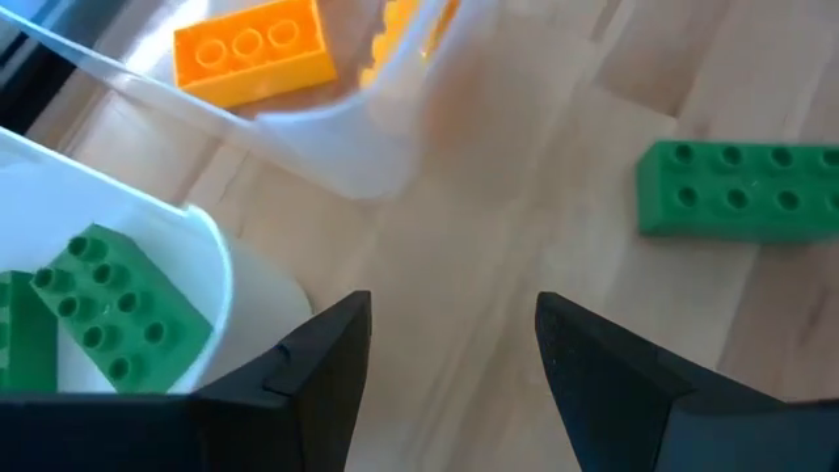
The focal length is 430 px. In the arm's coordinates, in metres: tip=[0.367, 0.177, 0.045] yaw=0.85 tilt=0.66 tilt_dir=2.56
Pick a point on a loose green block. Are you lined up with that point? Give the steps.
Loose green block: at (737, 190)
Where the gripper would land, going straight down: (466, 334)
Error right in the picture ≈ 0.097 m
Error up in the picture ≈ 0.046 m
Picture right, in the arm's axes = (cos(yaw), sin(yaw)) = (cos(0.85), sin(0.85)) = (0.660, 0.751)
Picture up, in the arm's axes = (-sin(yaw), cos(yaw)) = (-0.751, 0.660)
Move = error right × picture right + error up × picture up = 0.097 × (0.660, 0.751) + 0.046 × (-0.751, 0.660) = (0.029, 0.103) m
Target = tip + move = (0.367, 0.177) + (0.029, 0.103) = (0.396, 0.280) m
Length of the move = √(0.029² + 0.103²) = 0.107 m
Lined up (within 0.02 m)? 0.107 ≥ 0.02, so no
